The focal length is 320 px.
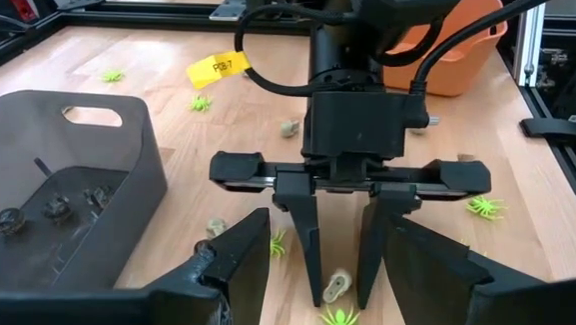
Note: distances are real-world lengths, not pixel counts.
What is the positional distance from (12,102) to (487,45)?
45.6cm

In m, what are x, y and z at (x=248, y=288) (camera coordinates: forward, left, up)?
(0.076, 0.009, -0.030)

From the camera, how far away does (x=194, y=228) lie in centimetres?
26.6

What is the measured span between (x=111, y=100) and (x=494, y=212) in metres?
0.328

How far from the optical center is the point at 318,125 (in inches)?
6.86

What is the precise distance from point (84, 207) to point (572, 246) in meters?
0.397

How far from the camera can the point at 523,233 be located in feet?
0.817

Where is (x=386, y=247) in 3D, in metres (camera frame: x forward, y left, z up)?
(0.095, -0.029, -0.025)

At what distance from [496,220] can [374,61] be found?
0.168 meters

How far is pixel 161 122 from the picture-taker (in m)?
0.373

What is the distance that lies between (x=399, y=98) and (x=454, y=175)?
0.072 meters

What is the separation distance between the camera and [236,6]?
56.2cm

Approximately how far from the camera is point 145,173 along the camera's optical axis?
255mm

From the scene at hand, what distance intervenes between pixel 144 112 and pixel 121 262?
114 mm

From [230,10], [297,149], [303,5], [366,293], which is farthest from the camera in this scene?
[230,10]

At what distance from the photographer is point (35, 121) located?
11.26 inches

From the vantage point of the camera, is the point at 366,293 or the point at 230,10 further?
the point at 230,10

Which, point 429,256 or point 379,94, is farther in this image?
point 379,94

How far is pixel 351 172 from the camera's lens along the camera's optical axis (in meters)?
0.195

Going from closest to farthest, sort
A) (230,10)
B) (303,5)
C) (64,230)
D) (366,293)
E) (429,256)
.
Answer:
(429,256) → (366,293) → (303,5) → (64,230) → (230,10)

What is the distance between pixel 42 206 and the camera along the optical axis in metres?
0.285

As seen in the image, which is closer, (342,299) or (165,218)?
(342,299)

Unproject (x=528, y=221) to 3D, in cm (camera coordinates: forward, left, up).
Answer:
(25.7, -19.5, -4.8)
